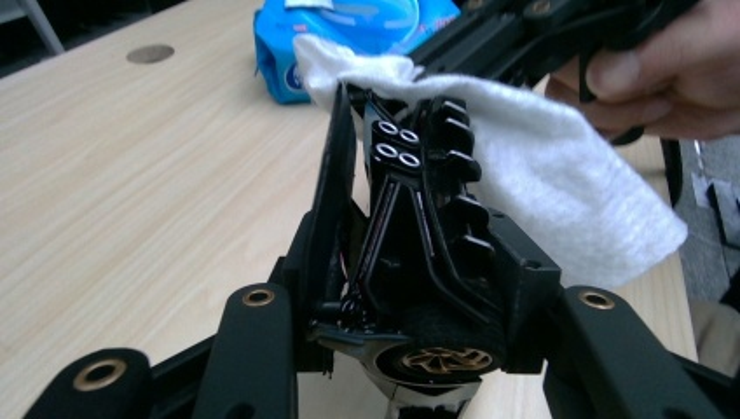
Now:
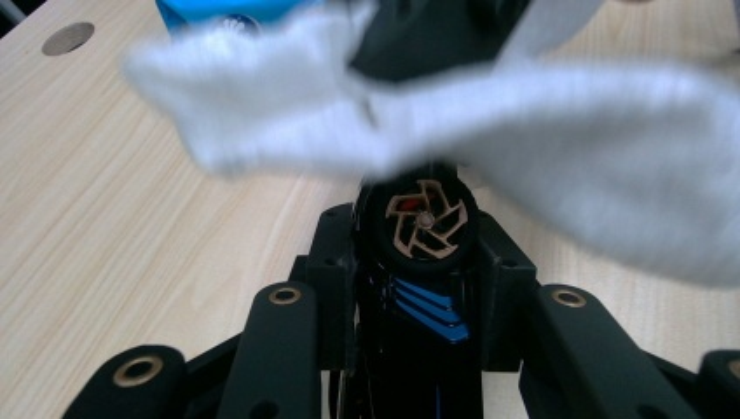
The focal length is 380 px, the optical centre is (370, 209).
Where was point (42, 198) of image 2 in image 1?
[117, 161]
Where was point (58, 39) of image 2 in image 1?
[139, 53]
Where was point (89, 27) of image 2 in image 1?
[169, 50]
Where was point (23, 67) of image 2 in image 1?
[108, 66]
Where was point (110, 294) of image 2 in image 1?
[173, 239]
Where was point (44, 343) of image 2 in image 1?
[109, 266]
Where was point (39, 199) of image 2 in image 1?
[113, 162]
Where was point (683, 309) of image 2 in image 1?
hidden
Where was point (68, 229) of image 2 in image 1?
[138, 188]
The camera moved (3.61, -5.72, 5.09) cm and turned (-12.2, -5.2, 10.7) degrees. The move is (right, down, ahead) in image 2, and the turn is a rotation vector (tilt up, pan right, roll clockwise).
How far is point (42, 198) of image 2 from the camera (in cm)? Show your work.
Match in image 1: (117, 161)
Lens distortion: small
Corrected for the turn = (117, 161) rotated by (12.2, 5.2, -10.7) degrees = (144, 126)
Shift in x = 144 - 42 = 102 px
Pixels from centre = 144 - 370 = -226 px
Depth = (focal length * move right - pixels from centre * move ahead) / shift = (380 * 3.61 - (-226) * 5.09) / 102 = (1371.8 - (-1150.34)) / 102 = 2522.14 / 102 = 24.7 cm
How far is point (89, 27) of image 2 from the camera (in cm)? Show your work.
Match in image 1: (169, 50)
Lens distortion: small
Corrected for the turn = (169, 50) rotated by (12.2, 5.2, -10.7) degrees = (158, -3)
Shift in x = 158 - 89 = 69 px
Pixels from centre = 158 - 370 = -212 px
Depth = (focal length * move right - pixels from centre * move ahead) / shift = (380 * 3.61 - (-212) * 5.09) / 69 = (1371.8 - (-1079.08)) / 69 = 2450.88 / 69 = 35.5 cm
